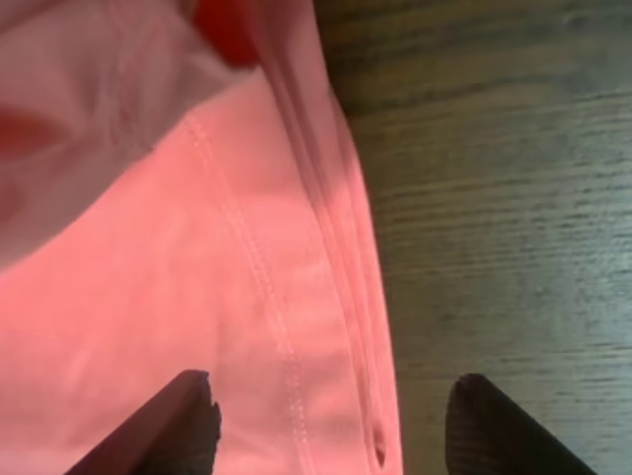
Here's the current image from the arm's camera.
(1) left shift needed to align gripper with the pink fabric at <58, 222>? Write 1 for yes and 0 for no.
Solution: 1
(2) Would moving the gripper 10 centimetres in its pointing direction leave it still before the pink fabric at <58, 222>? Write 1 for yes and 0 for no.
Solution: 0
